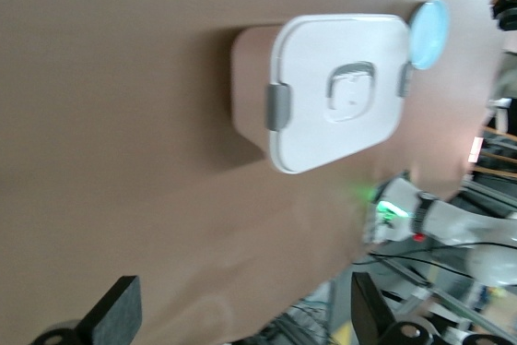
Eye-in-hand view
Relative to the gripper's current aim, how far over and up or down is the box at (338, 91)? Report lengths in meters. -> right 0.116 m and up 0.112 m
How far must the end effector move forward until its tips are level with the box at (338, 91)? Report lengths in meters. -> 0.412 m
